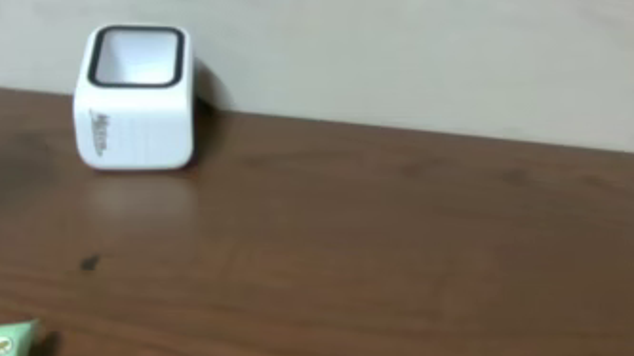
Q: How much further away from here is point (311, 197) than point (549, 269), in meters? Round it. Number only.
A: 0.08
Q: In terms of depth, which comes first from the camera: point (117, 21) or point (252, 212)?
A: point (252, 212)
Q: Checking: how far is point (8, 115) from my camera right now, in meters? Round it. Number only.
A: 0.60
